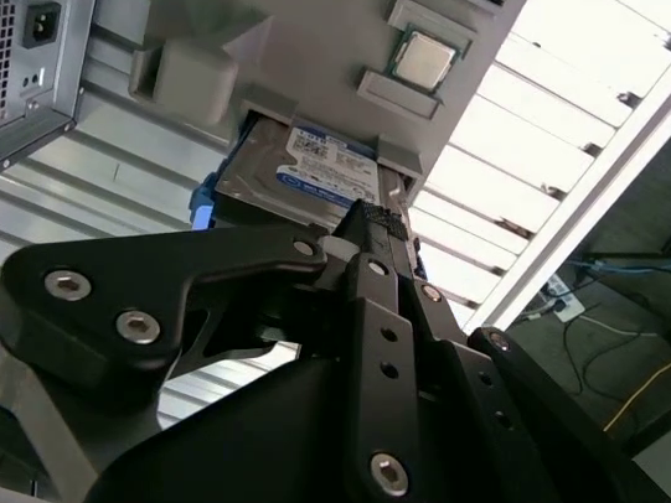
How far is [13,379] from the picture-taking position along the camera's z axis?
7.3cm

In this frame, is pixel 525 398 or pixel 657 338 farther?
pixel 657 338

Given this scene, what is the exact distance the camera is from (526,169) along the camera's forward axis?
370 millimetres

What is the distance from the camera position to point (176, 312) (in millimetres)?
77

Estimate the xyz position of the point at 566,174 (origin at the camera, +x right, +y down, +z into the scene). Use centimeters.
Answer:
(17.4, -5.8, 36.9)

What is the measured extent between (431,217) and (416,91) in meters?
0.106

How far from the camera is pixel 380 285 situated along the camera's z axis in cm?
11.4

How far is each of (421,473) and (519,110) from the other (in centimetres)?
33.3

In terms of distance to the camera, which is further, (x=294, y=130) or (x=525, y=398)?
(x=294, y=130)

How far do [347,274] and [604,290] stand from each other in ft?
4.823

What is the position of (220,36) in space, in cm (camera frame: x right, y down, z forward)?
(-5.4, -10.1, 23.2)

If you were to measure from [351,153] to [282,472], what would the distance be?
0.279 m

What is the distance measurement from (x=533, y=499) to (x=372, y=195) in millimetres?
225

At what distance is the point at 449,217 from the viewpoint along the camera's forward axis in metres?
0.394

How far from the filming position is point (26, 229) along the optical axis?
0.420m

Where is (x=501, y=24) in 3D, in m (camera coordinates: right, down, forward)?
(0.105, -0.144, 0.311)

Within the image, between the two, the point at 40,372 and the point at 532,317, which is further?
the point at 532,317

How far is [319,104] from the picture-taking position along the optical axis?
34.3 cm

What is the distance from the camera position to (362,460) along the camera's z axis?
0.062 meters

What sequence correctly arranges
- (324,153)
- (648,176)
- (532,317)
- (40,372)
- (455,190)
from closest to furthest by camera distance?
1. (40,372)
2. (324,153)
3. (455,190)
4. (648,176)
5. (532,317)

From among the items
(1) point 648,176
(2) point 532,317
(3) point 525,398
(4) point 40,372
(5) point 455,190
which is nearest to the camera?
(4) point 40,372

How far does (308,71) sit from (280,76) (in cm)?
1.9

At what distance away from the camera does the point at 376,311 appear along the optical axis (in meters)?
0.099
